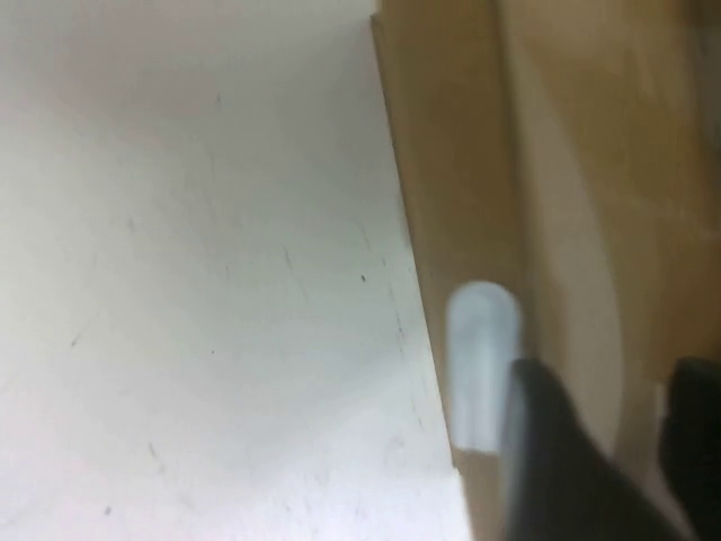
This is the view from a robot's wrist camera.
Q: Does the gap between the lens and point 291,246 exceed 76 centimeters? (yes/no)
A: no
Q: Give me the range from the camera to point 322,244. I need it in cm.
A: approx. 35.0 centimeters
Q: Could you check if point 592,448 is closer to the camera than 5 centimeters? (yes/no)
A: no
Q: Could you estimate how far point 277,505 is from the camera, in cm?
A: approx. 29.3 centimeters
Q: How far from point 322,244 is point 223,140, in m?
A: approx. 0.080 meters
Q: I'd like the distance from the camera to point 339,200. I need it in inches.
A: approx. 14.5 inches
